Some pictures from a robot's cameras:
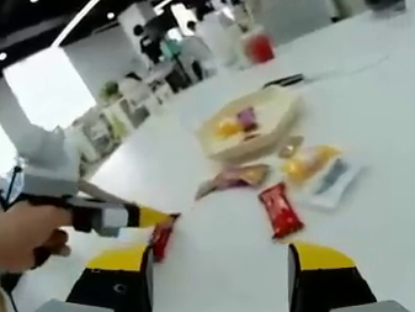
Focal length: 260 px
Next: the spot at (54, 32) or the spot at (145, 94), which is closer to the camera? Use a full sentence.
For the spot at (54, 32) versus the spot at (145, 94), closer to the camera is the spot at (145, 94).
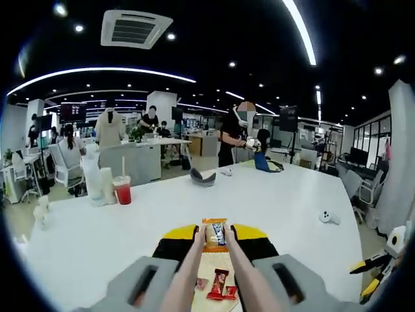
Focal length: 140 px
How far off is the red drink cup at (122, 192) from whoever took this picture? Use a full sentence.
The red drink cup at (122, 192) is at a depth of 51.9 centimetres.
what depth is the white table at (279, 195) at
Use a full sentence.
The depth at the white table at (279, 195) is 75.7 centimetres.
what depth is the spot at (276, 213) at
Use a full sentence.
The estimated depth of the spot at (276, 213) from the camera is 57.1 centimetres.
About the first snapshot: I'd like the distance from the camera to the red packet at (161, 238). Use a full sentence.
Along the camera's viewing axis, the red packet at (161, 238) is 34.4 centimetres out.
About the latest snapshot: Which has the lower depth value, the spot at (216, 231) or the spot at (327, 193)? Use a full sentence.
Comparing the spot at (216, 231) with the spot at (327, 193), the nearer to the camera is the spot at (216, 231).
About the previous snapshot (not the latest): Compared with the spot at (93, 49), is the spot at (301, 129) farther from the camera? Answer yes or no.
No
